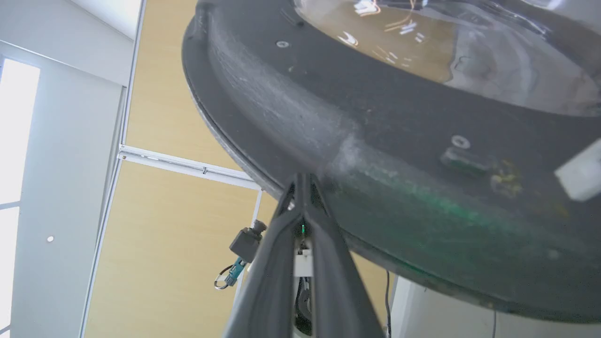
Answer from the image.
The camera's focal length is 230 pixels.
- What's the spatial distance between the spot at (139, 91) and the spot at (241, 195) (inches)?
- Roughly 28.2 inches in a straight line.
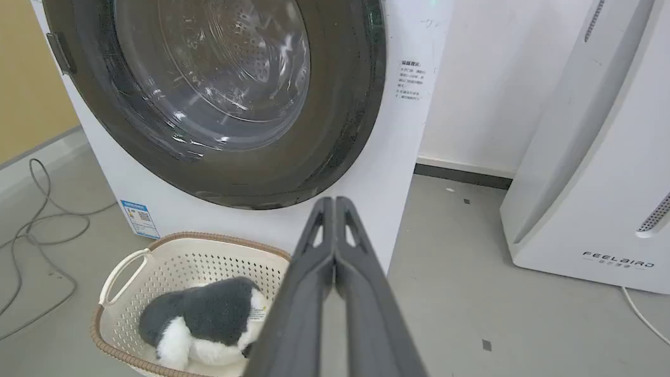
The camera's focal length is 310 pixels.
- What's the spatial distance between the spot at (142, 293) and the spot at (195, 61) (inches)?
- Roughly 16.1 inches in a straight line.
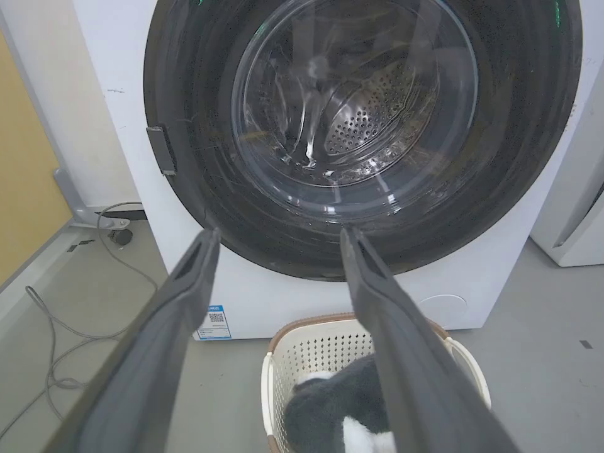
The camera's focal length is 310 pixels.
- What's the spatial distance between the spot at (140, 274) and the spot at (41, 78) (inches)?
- Roughly 24.8 inches in a straight line.
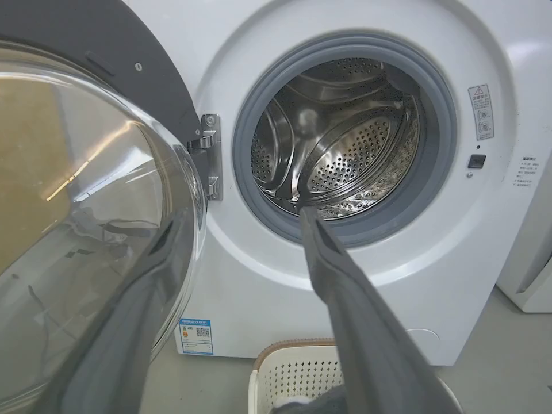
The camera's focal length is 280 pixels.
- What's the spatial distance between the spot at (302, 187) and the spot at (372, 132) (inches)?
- Roughly 9.7 inches in a straight line.
